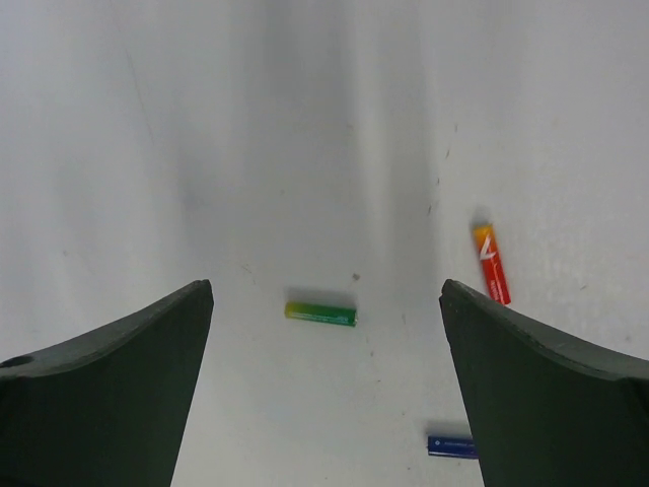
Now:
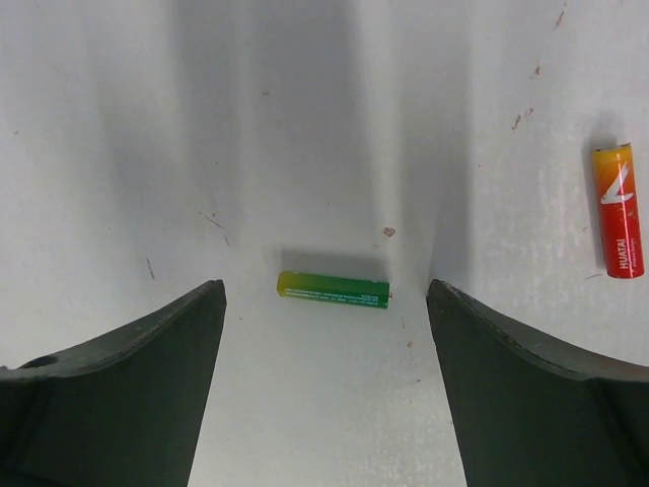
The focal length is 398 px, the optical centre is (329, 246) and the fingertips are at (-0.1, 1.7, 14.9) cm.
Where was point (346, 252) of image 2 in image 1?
[329, 289]
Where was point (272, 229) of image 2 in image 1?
[283, 274]
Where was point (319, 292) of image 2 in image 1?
[311, 314]
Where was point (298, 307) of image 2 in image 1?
[297, 326]
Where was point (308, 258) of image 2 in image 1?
[305, 293]
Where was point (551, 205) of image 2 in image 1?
[453, 260]
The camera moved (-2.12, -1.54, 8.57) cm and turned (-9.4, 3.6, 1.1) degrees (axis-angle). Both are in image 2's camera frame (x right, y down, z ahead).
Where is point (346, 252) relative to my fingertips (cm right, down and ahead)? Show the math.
In image 1: (329, 289)
Lens distortion: small
With the camera's turn undone = (329, 289) rotated by (9.4, -3.6, -1.1) degrees = (304, 224)
Shift in x = 304 − 346 = -42 px
Pixels from centre = 304 − 329 = -25 px
Depth = (focal length × move right − pixels from centre × move ahead) / shift = (398 × (-2.12) − (-25) × 8.57) / (-42) = (-843.76 − (-214.25)) / (-42) = -629.51 / (-42) = 15.0 cm
Right of the camera = (x − centre x) × depth / focal length = (346 − 329) × 15.0 / 398 = 0.6 cm
Down from the camera = (y − centre y) × depth / focal length = (252 − 246) × 15.0 / 398 = 0.2 cm
From the fingertips = (right, down, depth) − fingertips = (0.6, 0.2, 15.0) − (-0.1, 1.7, 14.9) = (0.7, -1.5, 0.1) cm
Between the fingers? maybe
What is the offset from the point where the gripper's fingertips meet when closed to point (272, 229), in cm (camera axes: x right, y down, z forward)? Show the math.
In image 1: (283, 274)
Lens distortion: small
With the camera's turn undone = (283, 274) rotated by (9.4, -3.6, -1.1) degrees = (257, 210)
Shift in y = 210 − 229 = -19 px
Pixels from centre = 210 − 246 = -36 px
Depth = (focal length × move down − pixels from centre × move ahead) / shift = (398 × (-1.54) − (-36) × 8.57) / (-19) = (-612.92 − (-308.52)) / (-19) = -304.4 / (-19) = 16.0 cm
Right of the camera = (x − centre x) × depth / focal length = (272 − 329) × 16.0 / 398 = -2.3 cm
Down from the camera = (y − centre y) × depth / focal length = (229 − 246) × 16.0 / 398 = -0.7 cm
From the fingertips = (right, down, depth) − fingertips = (-2.3, -0.7, 16.0) − (-0.1, 1.7, 14.9) = (-2.2, -2.4, 1.1) cm
Between the fingers? no
